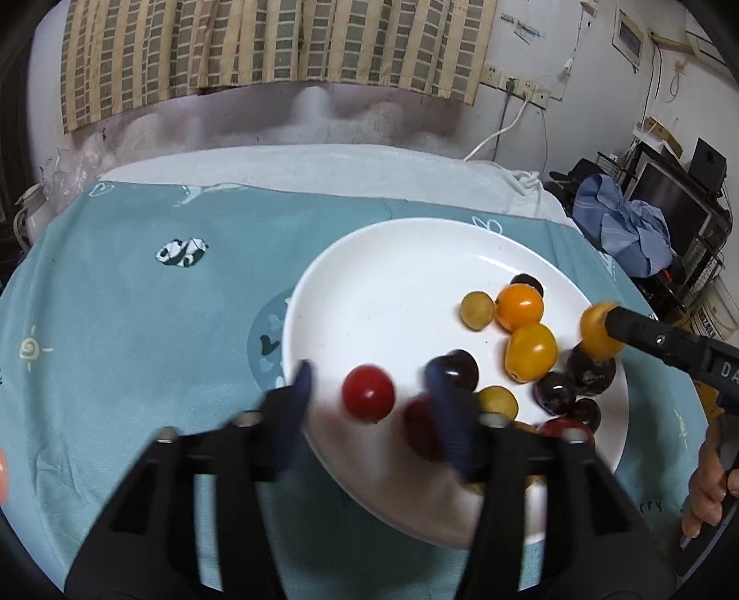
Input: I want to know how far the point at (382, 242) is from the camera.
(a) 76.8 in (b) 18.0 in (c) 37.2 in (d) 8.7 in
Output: (d)
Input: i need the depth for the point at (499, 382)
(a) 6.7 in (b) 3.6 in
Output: (a)
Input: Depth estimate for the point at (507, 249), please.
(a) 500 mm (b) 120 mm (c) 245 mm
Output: (c)
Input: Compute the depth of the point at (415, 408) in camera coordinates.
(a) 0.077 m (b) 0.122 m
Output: (b)
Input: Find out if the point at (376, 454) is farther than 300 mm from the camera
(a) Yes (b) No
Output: (b)
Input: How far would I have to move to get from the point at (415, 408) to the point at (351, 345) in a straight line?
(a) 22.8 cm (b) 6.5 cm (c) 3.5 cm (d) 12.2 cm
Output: (b)
